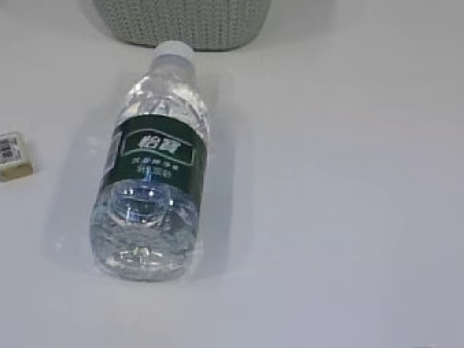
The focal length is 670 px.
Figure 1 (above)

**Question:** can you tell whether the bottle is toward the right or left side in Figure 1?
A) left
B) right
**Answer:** A

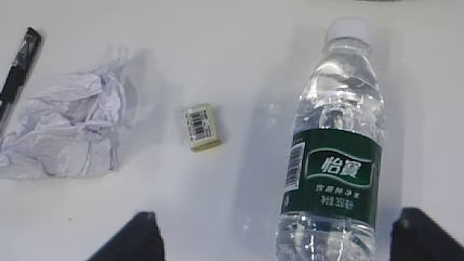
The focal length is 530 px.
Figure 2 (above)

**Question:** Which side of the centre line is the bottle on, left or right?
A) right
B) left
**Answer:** A

